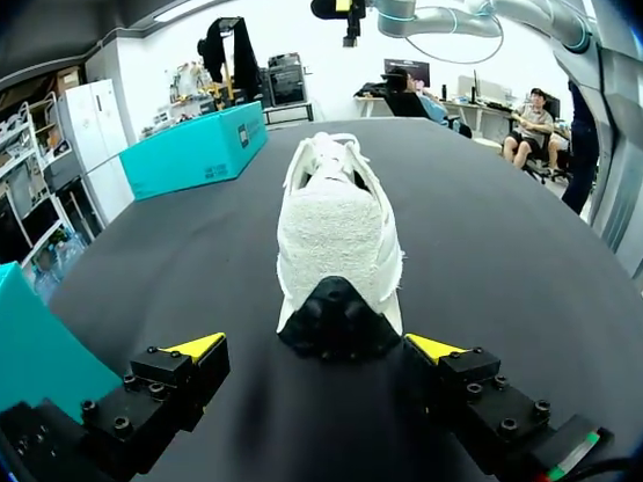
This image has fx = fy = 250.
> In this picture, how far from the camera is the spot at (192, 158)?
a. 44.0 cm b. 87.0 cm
a. 44.0 cm
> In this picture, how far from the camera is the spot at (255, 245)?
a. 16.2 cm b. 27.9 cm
b. 27.9 cm
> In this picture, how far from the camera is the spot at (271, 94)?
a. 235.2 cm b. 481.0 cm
a. 235.2 cm
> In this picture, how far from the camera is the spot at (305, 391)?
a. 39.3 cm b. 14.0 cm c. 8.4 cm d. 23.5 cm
b. 14.0 cm
